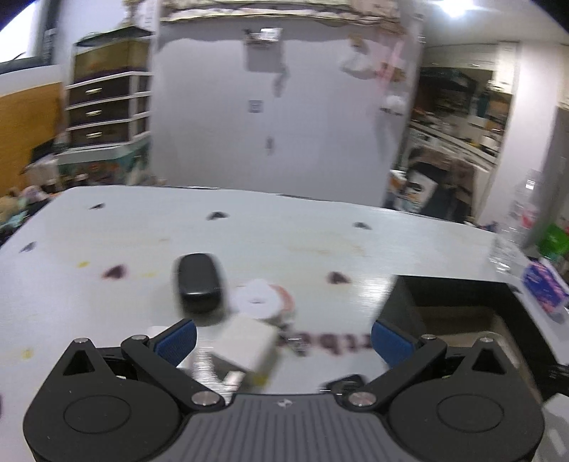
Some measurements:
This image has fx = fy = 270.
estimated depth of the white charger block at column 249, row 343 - 21.0 centimeters.
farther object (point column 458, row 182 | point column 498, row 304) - Point column 458, row 182.
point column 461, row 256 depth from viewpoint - 43.9 centimeters.
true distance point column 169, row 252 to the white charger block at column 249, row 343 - 19.3 centimeters.
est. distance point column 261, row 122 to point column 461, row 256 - 91.5 centimeters.
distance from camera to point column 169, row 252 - 33.4 centimeters.
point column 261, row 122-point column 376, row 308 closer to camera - Point column 376, row 308.
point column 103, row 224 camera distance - 36.9 centimeters.
